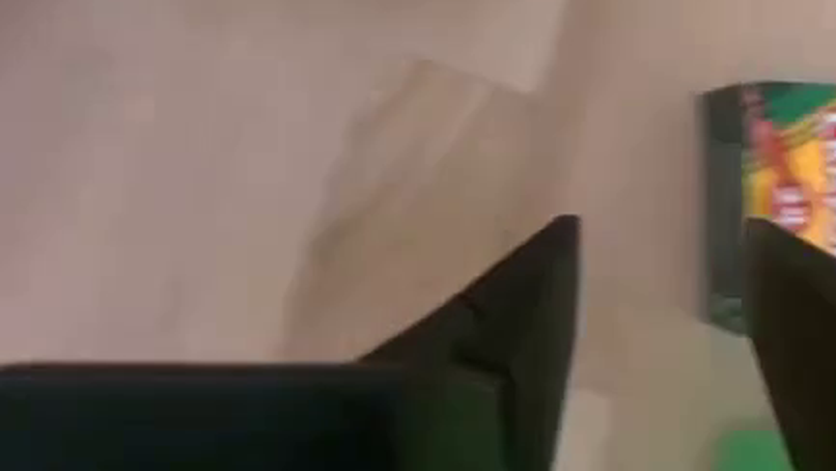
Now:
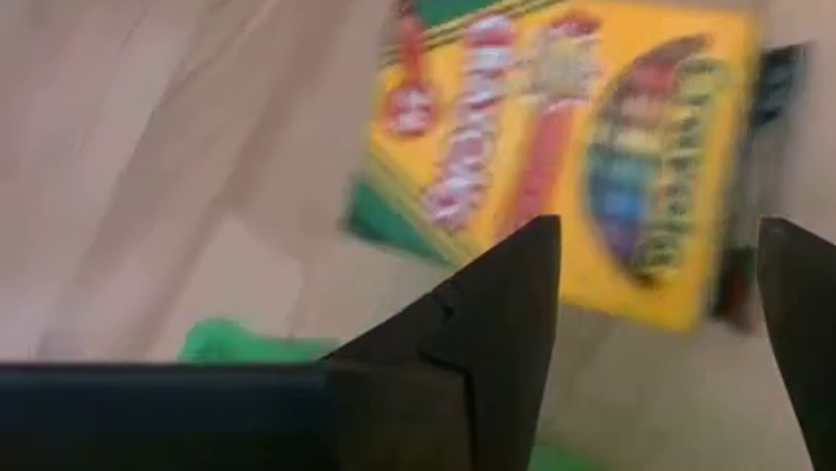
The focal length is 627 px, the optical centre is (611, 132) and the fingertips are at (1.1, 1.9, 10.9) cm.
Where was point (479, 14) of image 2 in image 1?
[822, 112]
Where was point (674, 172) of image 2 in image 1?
out of view
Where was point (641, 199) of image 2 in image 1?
out of view
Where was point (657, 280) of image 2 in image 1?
out of view
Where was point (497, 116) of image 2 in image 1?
out of view
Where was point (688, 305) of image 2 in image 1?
out of view
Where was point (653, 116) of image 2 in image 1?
out of view
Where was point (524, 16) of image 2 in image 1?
out of view
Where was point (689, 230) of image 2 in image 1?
out of view
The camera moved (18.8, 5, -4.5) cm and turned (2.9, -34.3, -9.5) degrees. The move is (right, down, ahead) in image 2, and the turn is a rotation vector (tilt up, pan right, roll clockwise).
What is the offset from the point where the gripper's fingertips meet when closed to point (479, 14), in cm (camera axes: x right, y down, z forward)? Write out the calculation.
Match in image 1: (822, 112)
Lens distortion: small
With the camera's turn undone = (822, 112) rotated by (-2.9, 34.3, 9.5) degrees = (1436, 242)
Disparity in x = 1436 − 479 = 957 px
Pixels from centre = 1436 − 611 = 825 px
Depth = (focal length × move right − pixels from centre × move ahead) / disparity = (627 × 18.8 − 825 × (-4.5)) / 957 = (11787.6 − (-3712.5)) / 957 = 15500.1 / 957 = 16.2 cm
Right of the camera = (x − centre x) × depth / focal length = (479 − 611) × 16.2 / 627 = -3.4 cm
Down from the camera = (y − centre y) × depth / focal length = (14 − 132) × 16.2 / 627 = -3.0 cm
From the fingertips = (right, down, depth) − fingertips = (-3.4, -3.0, 16.2) − (1.1, 1.9, 10.9) = (-4.5, -4.9, 5.3) cm
Between the fingers? no
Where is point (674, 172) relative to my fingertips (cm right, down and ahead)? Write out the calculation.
Match in image 1: out of view, so can't triangulate
Estimated depth ≈ 13.9 cm
Right of the camera = (x − centre x) × depth / focal length = (674 − 611) × 13.9 / 627 = 1.4 cm
Down from the camera = (y − centre y) × depth / focal length = (172 − 132) × 13.9 / 627 = 0.9 cm
From the fingertips = (right, down, depth) − fingertips = (1.4, 0.9, 13.9) − (1.1, 1.9, 10.9) = (0.3, -1.0, 3.0) cm
Between the fingers? no
